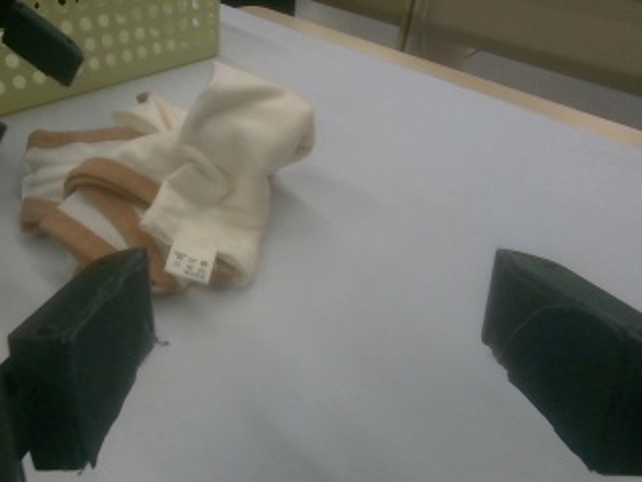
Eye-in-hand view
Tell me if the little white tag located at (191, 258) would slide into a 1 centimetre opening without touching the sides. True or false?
false
